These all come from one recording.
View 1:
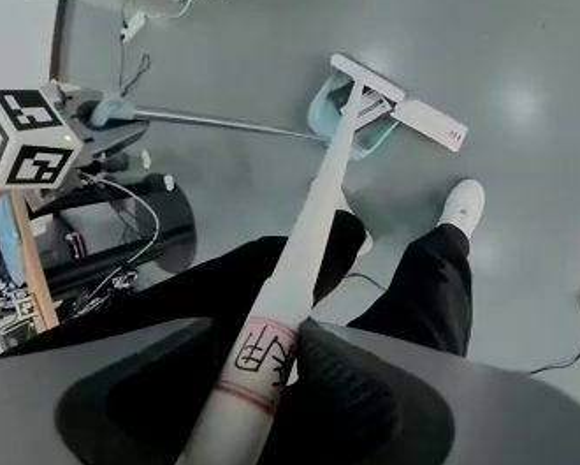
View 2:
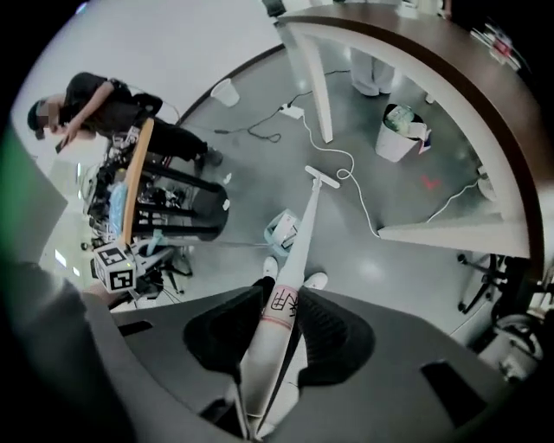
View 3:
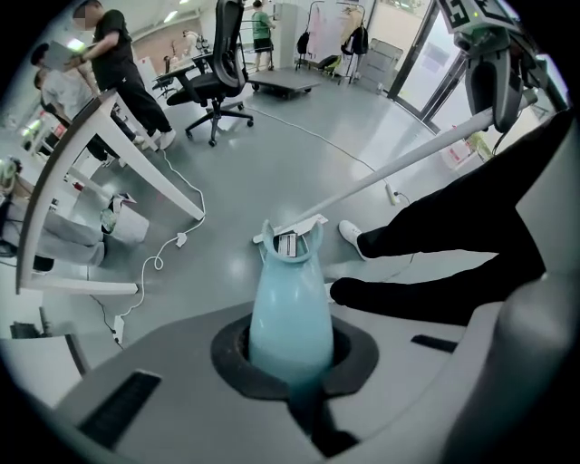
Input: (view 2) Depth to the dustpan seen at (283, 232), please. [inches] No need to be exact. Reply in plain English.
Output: 34 inches.
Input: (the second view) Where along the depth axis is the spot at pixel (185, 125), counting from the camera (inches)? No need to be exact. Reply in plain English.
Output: 67 inches or so.
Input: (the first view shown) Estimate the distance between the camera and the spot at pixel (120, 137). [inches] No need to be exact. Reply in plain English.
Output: 10 inches from the camera.
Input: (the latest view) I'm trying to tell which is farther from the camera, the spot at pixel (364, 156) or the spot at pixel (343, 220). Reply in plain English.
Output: The spot at pixel (364, 156) is more distant.
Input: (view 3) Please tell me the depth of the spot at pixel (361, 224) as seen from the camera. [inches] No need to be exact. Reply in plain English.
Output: Looks like 33 inches.
